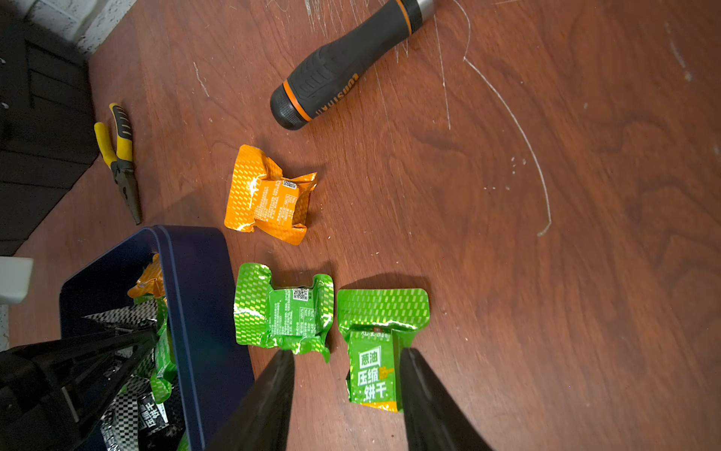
To keep clear of the orange packet at 269,199, which way should the gripper head, left or right, from the camera's view? -> right
If someone viewed this photo upside down, would the orange packet at 269,199 look lower than the green packet at 284,318 to them? -> yes
